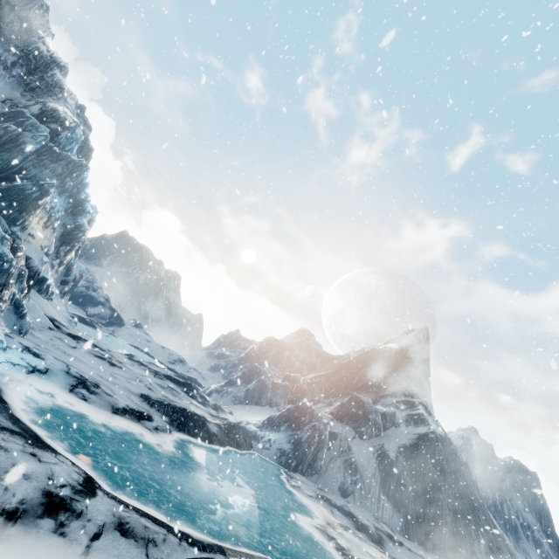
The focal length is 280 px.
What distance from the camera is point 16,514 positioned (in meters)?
4.78

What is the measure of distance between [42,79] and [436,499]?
5966 cm

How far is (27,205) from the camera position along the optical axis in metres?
23.8

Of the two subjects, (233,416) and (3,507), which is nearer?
(3,507)

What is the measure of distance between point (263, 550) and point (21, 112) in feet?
128

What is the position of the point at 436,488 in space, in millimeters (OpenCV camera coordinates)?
(15058, 20091, 26844)

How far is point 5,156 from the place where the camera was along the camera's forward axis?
2420 centimetres

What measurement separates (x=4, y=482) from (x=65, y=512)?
1.21 meters

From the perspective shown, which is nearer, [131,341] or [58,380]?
[58,380]

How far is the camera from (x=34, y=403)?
9.45m

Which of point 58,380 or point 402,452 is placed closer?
point 58,380

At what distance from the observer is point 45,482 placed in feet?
18.2

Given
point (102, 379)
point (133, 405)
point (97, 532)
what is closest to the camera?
point (97, 532)

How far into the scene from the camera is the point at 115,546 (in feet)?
17.6

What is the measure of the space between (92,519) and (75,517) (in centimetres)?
33

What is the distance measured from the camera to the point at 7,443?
5863 millimetres

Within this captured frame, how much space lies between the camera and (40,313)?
2038 cm

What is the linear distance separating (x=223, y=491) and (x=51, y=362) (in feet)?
32.2

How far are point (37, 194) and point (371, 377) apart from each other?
174 feet

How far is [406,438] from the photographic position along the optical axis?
106 ft

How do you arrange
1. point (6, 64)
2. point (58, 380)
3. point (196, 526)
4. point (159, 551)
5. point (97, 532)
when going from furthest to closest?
point (6, 64) > point (58, 380) > point (196, 526) > point (159, 551) > point (97, 532)

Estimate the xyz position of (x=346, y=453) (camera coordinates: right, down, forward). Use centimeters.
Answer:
(685, 1788, 2867)

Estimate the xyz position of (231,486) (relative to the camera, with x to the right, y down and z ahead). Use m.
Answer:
(-2.31, 9.87, 13.30)
